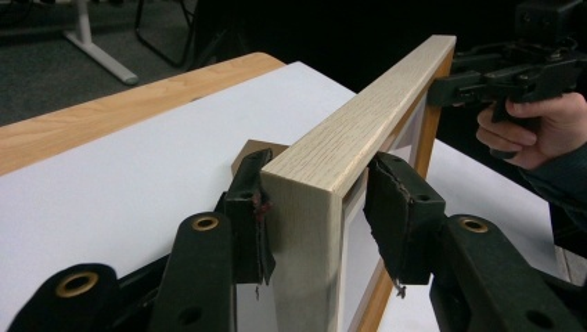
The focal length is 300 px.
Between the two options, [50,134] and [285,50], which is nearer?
[50,134]

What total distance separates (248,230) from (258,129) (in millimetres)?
331

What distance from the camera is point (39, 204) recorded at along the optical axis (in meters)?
0.238

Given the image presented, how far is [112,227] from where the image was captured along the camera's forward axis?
0.243 metres

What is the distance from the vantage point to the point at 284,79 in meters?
0.526

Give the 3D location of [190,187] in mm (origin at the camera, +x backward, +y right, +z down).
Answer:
(-296, -102, 21)

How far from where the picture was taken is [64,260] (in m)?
0.215

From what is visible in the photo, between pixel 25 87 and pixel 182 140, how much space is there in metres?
1.336

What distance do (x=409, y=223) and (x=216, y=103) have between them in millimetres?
382

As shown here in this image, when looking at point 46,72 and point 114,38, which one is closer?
point 46,72

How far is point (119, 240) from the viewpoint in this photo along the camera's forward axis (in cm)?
23.7

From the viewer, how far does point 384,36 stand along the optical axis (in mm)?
981

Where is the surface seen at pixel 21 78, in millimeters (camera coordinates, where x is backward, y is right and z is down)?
(-1248, -1138, -369)

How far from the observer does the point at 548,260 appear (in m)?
0.380

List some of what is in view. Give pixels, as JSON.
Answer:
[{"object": "brown back stand", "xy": [252, 147]}]

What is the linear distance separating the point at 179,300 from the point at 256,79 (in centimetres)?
47.8

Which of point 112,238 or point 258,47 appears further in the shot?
point 258,47

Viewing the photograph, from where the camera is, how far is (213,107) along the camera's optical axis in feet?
1.329
